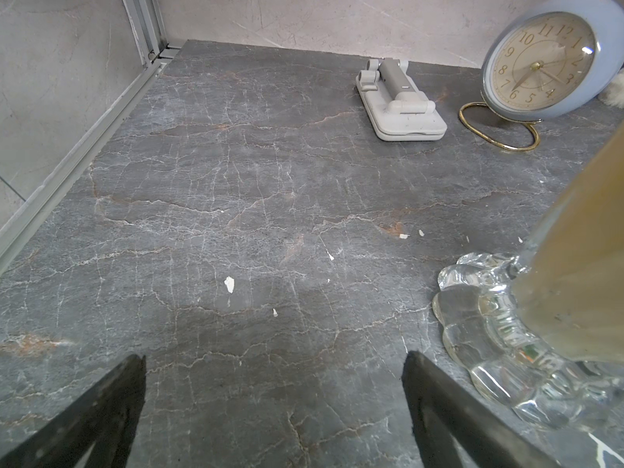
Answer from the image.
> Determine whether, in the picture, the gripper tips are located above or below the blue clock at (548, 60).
In the picture, the gripper tips are below the blue clock at (548, 60).
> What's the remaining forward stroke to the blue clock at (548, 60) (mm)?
Approximately 183 millimeters.
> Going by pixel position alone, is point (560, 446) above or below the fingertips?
Point (560, 446) appears below the fingertips in the photo.
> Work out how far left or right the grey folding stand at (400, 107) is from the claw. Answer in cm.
Approximately 11.9 centimeters to the right.
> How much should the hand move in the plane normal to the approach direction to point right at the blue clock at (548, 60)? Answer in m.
The gripper should go 0.224 meters to the right and 0.103 meters up.
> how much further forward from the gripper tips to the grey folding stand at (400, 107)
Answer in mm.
About 204 millimeters along the axis.
